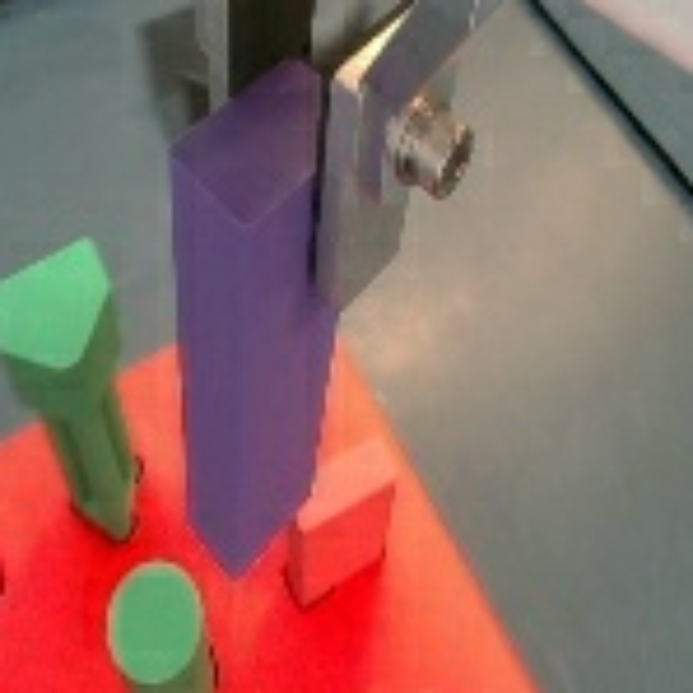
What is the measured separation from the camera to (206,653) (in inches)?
10.03

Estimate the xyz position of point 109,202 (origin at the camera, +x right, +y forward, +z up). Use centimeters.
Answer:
(-15.4, 45.9, 7.0)

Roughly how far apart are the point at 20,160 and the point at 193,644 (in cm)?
33.7

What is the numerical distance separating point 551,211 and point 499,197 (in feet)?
0.10

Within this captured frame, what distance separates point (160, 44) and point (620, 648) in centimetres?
39.0

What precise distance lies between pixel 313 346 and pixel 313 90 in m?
0.04

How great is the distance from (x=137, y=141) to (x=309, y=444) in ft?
1.13

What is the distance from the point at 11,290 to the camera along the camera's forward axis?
0.762 ft

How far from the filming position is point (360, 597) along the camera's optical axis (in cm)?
30.1

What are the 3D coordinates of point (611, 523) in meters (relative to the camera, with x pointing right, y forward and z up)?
(0.131, 0.381, -0.067)

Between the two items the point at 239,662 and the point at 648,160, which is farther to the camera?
the point at 648,160

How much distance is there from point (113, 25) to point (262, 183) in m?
0.47

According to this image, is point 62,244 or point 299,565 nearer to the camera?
point 299,565

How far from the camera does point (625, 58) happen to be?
52.7 cm

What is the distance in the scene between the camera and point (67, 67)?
518 mm

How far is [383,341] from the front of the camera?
0.42 metres

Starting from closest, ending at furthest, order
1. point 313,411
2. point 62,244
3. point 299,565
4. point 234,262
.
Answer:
point 234,262 < point 313,411 < point 299,565 < point 62,244

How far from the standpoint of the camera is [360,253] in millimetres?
141

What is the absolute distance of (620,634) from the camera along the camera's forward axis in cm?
35.5

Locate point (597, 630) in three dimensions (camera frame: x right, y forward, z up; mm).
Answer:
(116, 355, -100)

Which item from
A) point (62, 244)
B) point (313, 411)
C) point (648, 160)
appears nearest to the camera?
point (313, 411)

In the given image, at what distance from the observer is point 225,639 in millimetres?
288

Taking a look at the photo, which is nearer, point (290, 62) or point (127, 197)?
point (290, 62)
